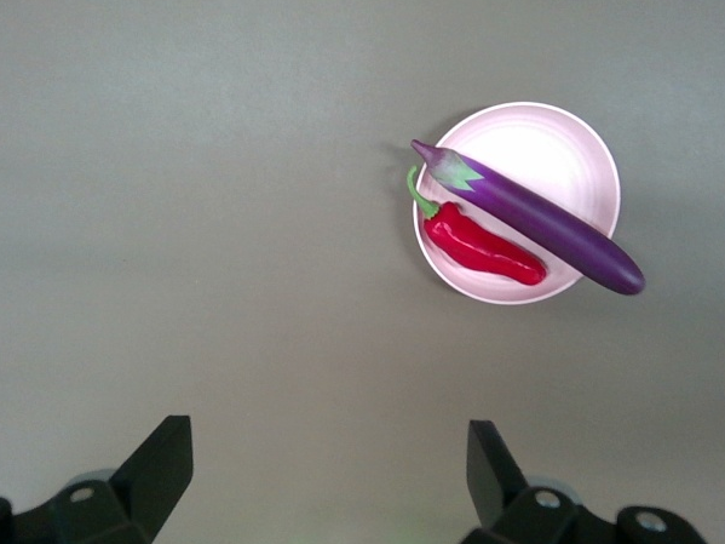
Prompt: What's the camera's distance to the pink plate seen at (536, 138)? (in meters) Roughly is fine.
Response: 0.46 m

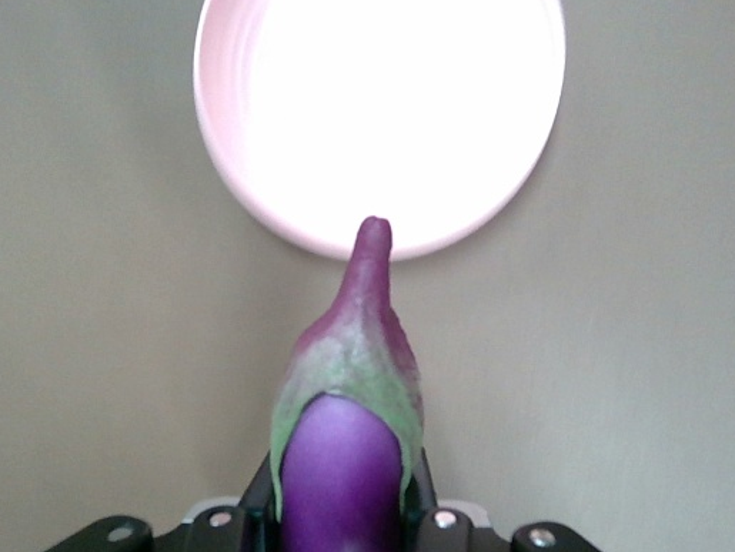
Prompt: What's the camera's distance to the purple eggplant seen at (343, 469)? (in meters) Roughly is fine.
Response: 0.12 m

